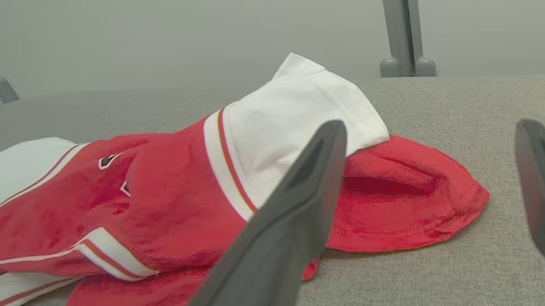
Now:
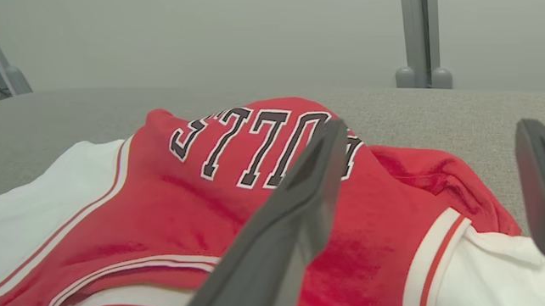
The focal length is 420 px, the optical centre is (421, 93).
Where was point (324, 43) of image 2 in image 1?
[308, 38]
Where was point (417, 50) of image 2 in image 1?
[399, 41]
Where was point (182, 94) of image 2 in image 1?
[169, 93]
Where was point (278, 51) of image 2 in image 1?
[263, 47]
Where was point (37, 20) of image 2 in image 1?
[20, 28]
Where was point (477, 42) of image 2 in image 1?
[458, 30]
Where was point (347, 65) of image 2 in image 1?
[332, 58]
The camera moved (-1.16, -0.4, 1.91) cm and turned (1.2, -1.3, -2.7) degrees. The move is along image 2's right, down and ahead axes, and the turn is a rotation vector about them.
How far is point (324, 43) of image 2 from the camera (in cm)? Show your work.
Match in image 1: (308, 38)
Lens distortion: small
With the camera's turn undone = (308, 38) rotated by (-1.2, 1.3, 2.7) degrees = (321, 42)
Parallax in x = 321 - 324 = -3 px, too small to triangulate
Depth by eye ≈ 83.0 cm
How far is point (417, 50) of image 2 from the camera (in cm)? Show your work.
Match in image 1: (399, 41)
Lens distortion: small
With the camera's turn undone = (399, 41) rotated by (-1.2, 1.3, 2.7) degrees = (411, 49)
Parallax in x = 411 - 417 = -6 px, too small to triangulate
Depth by eye ≈ 81.0 cm
